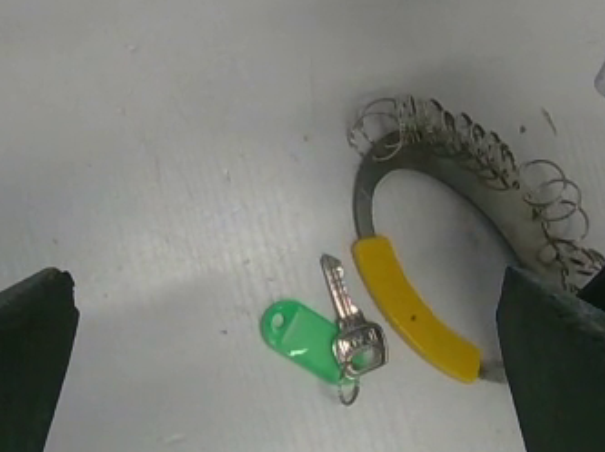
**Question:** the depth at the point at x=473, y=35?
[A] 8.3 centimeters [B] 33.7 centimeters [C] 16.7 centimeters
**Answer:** [B]

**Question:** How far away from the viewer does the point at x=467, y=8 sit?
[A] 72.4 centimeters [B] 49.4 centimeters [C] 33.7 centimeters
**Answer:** [C]

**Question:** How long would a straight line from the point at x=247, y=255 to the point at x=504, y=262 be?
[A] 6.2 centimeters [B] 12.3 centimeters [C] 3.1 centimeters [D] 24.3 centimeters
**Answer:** [B]

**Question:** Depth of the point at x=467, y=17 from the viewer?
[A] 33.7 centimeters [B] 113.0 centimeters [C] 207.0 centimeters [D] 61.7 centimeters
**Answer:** [A]

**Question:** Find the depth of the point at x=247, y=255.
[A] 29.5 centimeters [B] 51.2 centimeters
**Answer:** [A]

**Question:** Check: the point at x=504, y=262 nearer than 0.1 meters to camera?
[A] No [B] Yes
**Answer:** [A]

